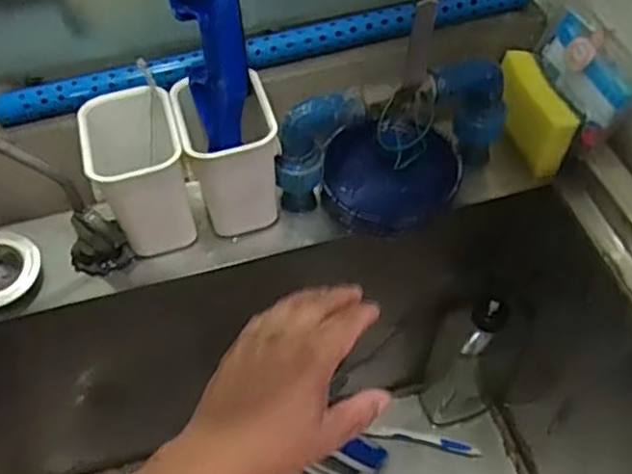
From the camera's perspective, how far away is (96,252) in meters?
0.560

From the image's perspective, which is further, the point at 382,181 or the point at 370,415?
the point at 382,181

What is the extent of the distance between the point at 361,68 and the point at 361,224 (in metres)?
0.152

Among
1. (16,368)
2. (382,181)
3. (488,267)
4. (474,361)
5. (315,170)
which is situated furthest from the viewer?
(16,368)

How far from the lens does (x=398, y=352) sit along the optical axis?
98.5cm

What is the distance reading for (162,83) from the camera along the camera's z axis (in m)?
0.564

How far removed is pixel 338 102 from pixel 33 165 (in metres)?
0.240

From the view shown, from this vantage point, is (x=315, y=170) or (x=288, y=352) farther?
(x=315, y=170)

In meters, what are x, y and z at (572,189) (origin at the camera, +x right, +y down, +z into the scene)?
(0.232, -0.043, 0.608)

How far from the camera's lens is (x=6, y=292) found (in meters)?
0.547

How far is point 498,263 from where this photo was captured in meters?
0.690

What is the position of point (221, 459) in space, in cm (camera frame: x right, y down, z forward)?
(-5.3, 12.3, 36.6)

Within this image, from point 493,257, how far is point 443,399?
9.47 inches

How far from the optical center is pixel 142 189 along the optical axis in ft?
1.682

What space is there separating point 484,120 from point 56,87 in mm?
375

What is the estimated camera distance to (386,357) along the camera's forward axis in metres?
0.980

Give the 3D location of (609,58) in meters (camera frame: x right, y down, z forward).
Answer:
(0.248, -0.151, 0.570)

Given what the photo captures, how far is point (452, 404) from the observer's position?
844 mm

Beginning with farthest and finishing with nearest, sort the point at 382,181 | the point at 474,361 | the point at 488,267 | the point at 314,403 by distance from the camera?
the point at 474,361 → the point at 488,267 → the point at 382,181 → the point at 314,403

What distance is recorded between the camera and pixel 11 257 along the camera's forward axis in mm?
575

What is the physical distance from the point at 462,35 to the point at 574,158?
0.164 meters

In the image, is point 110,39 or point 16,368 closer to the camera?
point 110,39

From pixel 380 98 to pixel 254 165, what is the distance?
0.112 m
